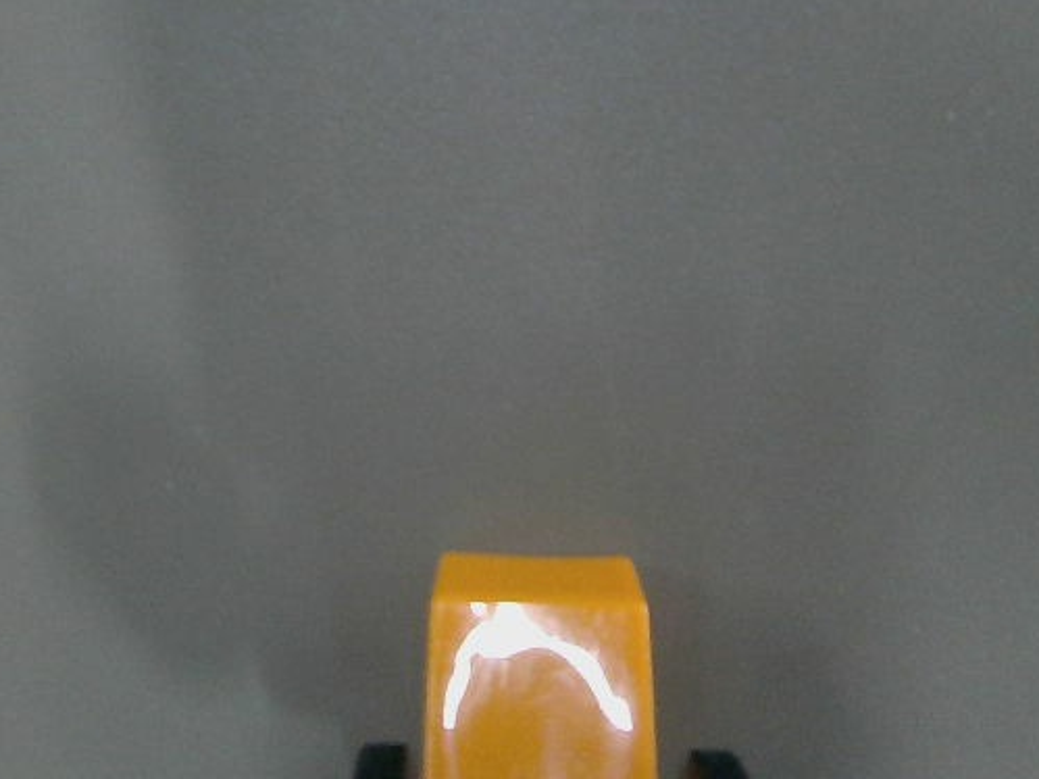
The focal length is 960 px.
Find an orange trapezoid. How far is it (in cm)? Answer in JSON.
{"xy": [540, 665], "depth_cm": 13.4}
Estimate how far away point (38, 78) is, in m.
0.154
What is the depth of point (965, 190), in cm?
14.9
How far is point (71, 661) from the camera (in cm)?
16.0
